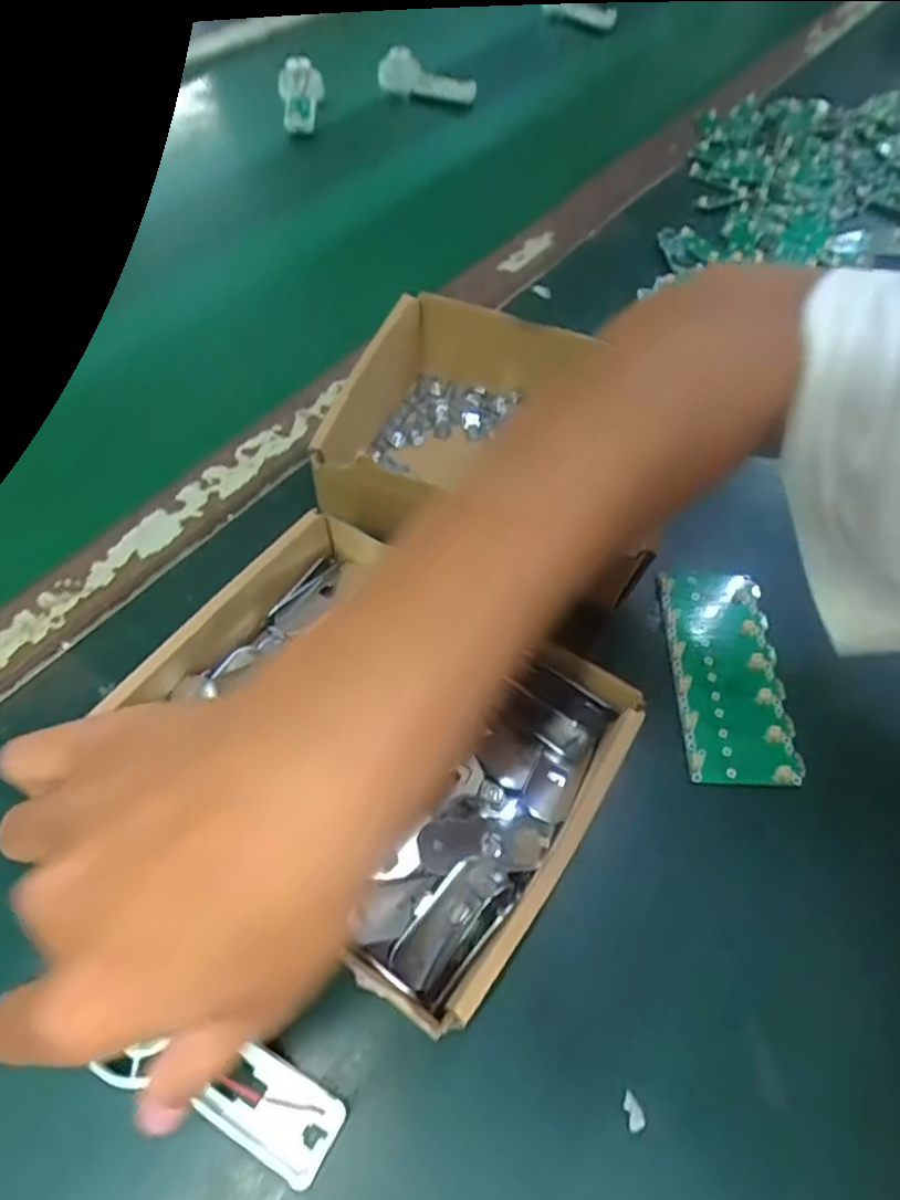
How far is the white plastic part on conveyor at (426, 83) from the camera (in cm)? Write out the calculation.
Opposite edges: (377, 67), (477, 86)
Real size ≈ 9.1 cm
Size in pixels = √((477 - 377)² + (86 - 67)²) = 102 px
Focal length ≈ 720 px
Distance from the camera = focal length × real size / size in pixels = 720 × 9.1 / 102 = 64.2 cm
